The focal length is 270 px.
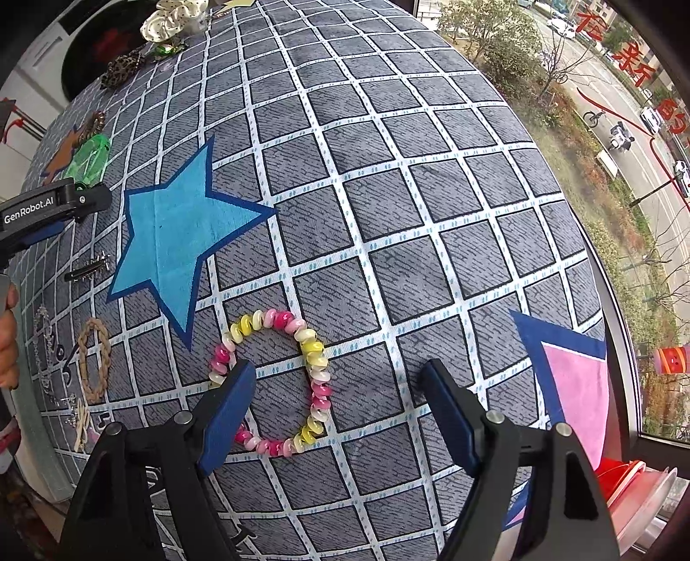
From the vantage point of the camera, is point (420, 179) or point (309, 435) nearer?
point (309, 435)

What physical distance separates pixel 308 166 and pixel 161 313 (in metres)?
0.123

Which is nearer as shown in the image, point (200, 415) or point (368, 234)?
point (200, 415)

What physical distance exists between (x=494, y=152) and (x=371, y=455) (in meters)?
0.197

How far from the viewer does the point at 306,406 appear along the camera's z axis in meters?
0.121

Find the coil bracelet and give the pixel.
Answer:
(276, 381)

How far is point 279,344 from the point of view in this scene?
0.126 m

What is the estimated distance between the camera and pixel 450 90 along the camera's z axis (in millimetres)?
146

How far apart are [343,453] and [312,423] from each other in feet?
0.076

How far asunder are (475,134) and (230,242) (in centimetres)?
17.3

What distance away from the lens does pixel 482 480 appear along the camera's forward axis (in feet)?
0.152

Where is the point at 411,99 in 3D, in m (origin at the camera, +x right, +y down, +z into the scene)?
(0.052, -0.138, 0.146)

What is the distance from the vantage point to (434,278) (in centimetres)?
12.7

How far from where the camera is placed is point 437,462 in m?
0.113

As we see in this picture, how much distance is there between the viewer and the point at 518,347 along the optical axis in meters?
0.119

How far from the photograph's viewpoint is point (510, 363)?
117 millimetres

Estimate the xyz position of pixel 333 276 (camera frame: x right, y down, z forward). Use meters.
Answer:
(-0.002, -0.009, 0.130)

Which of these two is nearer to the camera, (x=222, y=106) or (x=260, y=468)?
(x=260, y=468)
